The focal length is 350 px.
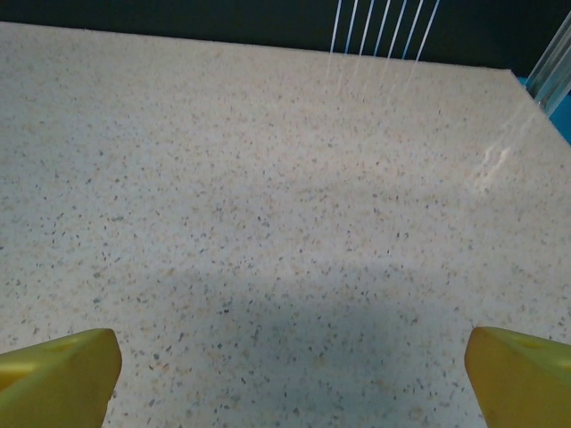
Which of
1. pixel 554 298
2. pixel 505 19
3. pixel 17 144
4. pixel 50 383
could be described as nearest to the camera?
pixel 50 383

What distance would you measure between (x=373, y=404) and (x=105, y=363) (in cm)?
13.8

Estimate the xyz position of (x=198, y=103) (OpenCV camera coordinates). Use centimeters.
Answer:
(-8.5, -10.9, 33.4)

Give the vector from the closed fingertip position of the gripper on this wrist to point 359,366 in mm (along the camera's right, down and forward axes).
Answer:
(37, 46, 94)

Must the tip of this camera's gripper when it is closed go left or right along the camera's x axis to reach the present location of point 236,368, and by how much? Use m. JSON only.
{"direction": "left", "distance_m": 0.027}

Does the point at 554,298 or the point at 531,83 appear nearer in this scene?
the point at 554,298

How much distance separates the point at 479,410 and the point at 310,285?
109 millimetres

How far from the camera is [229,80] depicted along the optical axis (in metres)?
0.36

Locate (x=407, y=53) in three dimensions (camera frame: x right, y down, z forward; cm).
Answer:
(15.0, -20.5, 43.2)

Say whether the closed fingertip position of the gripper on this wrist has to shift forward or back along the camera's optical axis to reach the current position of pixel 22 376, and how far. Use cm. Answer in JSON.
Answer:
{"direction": "back", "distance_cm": 2.7}

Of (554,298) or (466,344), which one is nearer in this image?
(466,344)

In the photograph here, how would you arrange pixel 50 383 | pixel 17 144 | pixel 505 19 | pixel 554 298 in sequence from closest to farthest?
pixel 50 383 → pixel 554 298 → pixel 17 144 → pixel 505 19

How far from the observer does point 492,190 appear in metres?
0.29

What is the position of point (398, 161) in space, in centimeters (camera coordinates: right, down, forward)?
(9.7, -4.8, 30.2)

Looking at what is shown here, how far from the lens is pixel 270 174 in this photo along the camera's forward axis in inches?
10.95

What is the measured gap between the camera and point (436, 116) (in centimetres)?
35.4

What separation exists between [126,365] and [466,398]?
0.581ft

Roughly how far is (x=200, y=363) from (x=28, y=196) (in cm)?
17.5

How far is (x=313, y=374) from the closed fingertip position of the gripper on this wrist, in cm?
10.3

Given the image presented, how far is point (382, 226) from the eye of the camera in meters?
0.25

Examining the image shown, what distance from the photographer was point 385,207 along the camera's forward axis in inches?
10.44

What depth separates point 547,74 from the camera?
1.384ft

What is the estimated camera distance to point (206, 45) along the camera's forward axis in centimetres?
41.3

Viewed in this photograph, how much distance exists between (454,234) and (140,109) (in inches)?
11.38

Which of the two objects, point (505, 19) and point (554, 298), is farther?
point (505, 19)

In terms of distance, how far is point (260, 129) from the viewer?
0.32 m

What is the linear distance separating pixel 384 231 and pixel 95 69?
33.2cm
